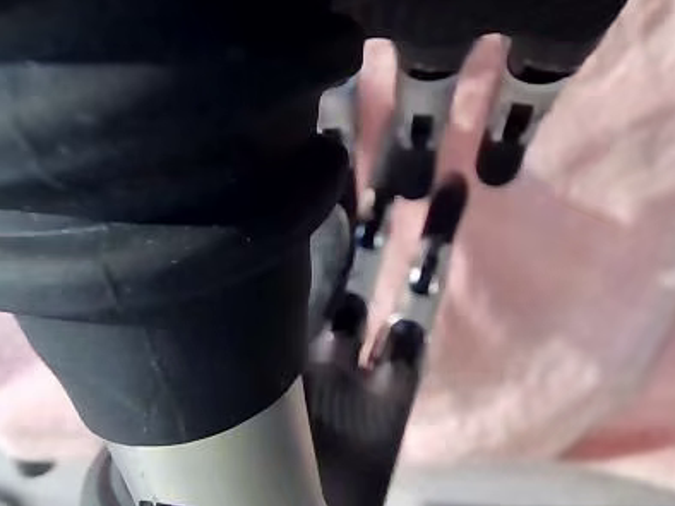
What distance separates the surface at x=511, y=134 from the camera? Answer in millimeters.
Answer:
Looking through the camera, the surface at x=511, y=134 is about 140 mm away.
camera to the surface at x=424, y=283 distance pls
Answer in millimeters.
Answer:
Seen from the camera, the surface at x=424, y=283 lies at a depth of 176 mm.
Less than 30 mm between the lens and the surface at x=139, y=88?
Answer:
no
The surface at x=264, y=326 is how far from the camera? Answer in millimeters.
Answer:
The scene depth at the surface at x=264, y=326 is 70 mm.
